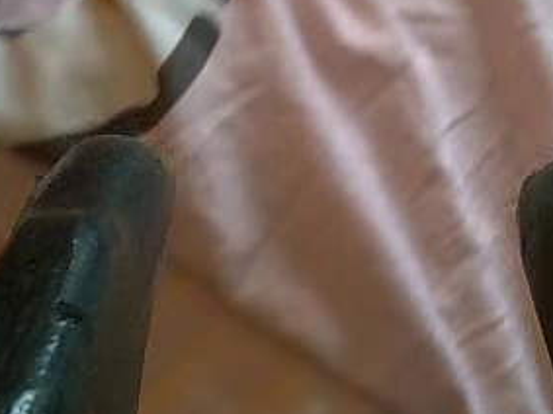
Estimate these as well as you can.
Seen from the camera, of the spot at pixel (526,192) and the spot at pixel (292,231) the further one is the spot at pixel (292,231).
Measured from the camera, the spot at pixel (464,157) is 27.5 centimetres away.
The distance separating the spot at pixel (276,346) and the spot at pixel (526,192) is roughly 15.1 centimetres.
